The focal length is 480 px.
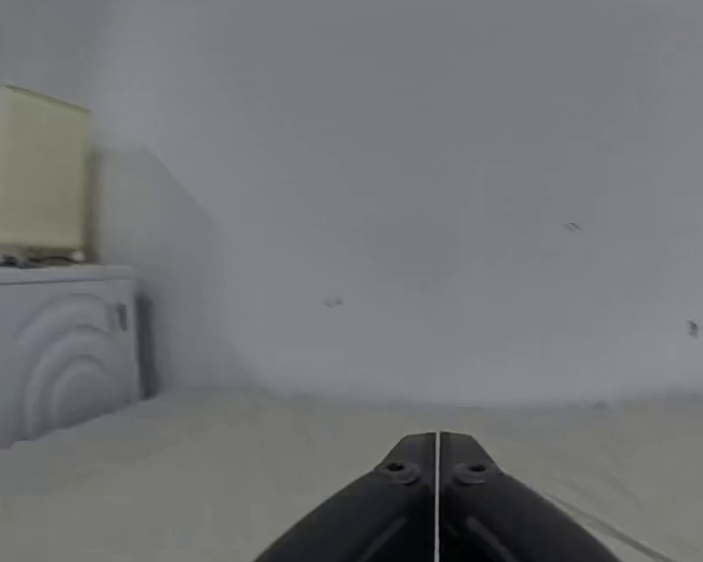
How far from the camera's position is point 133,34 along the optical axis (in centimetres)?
151.5

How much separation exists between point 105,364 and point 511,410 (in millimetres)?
1063

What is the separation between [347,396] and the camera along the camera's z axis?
4.374ft

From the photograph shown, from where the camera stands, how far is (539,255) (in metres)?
1.17

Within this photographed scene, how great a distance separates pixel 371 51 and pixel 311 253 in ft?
1.96

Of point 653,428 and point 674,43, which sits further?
point 674,43

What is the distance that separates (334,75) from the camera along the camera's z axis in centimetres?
130.7

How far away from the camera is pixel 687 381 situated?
1065 millimetres

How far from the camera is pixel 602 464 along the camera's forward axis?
0.73 meters

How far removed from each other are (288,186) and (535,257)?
27.86 inches

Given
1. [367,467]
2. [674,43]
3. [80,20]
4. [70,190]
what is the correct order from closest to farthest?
[367,467] < [674,43] < [70,190] < [80,20]

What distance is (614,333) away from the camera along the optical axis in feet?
3.68

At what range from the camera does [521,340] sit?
3.912 feet

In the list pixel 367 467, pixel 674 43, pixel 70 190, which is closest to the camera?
pixel 367 467

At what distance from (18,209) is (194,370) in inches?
27.99

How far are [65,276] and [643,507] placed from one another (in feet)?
4.21

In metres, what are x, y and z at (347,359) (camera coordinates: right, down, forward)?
(-0.013, 0.216, 1.330)

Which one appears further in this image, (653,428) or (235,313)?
(235,313)

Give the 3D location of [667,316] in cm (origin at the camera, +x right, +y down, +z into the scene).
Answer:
(81.2, 11.2, 107.9)

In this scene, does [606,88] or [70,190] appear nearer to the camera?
[606,88]

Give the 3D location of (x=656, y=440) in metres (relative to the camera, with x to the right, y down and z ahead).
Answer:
(0.574, 0.330, 0.786)

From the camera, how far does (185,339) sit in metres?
1.49

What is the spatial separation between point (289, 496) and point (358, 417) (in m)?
0.41
